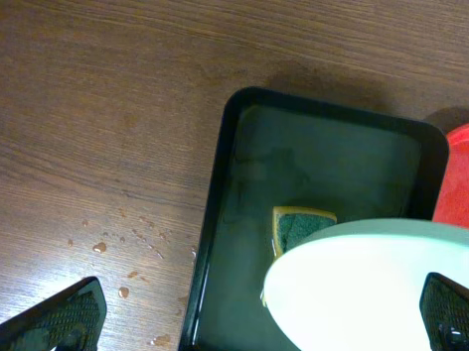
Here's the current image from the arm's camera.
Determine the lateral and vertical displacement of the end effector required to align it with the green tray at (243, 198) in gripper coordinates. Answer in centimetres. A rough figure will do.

2 centimetres left, 8 centimetres down

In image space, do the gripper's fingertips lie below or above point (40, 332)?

above

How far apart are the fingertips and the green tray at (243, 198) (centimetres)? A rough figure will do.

around 22 centimetres

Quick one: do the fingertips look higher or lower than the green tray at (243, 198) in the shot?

lower

